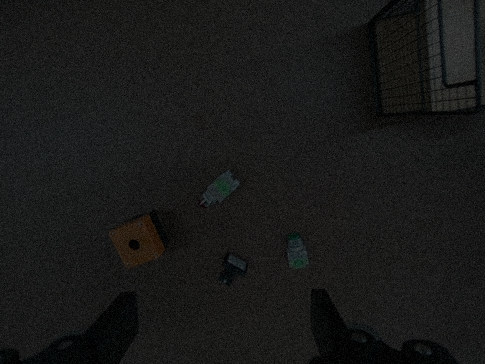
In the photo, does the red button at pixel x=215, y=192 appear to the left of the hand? Yes
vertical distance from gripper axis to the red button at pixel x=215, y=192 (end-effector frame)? Up 1.5 cm
